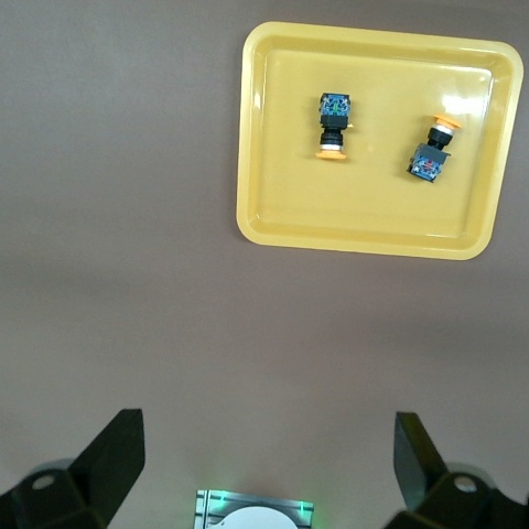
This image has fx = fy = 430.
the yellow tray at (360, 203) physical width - 33.2 centimeters
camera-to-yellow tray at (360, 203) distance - 57.3 centimeters
